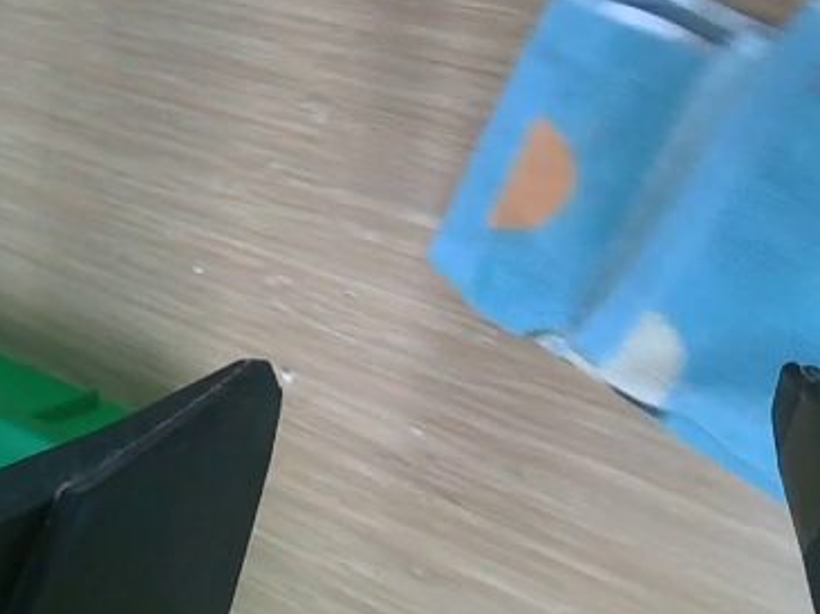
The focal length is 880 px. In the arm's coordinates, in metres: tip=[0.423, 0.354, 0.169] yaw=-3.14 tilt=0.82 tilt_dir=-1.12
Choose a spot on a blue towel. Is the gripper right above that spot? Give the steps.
Blue towel: pixel (818, 196)
Spot straight below the gripper: (716, 271)
Gap right in the image ≈ 0.030 m
Gap up in the image ≈ 0.025 m
Image right, in the arm's axes = (cos(yaw), sin(yaw)) = (cos(-3.14), sin(-3.14)) = (-1.000, -0.002)
Image up, in the arm's axes = (-sin(yaw), cos(yaw)) = (0.002, -1.000)
Move = gap right · image right + gap up · image up = 0.030 · (-1.000, -0.002) + 0.025 · (0.002, -1.000) = (-0.030, -0.025) m
New position = tip + move = (0.423, 0.354) + (-0.030, -0.025) = (0.393, 0.329) m
Length of the move = √((-0.030)² + (-0.025)²) = 0.039 m
Lined up (within 0.02 m)? 0.039 ≥ 0.02, so no
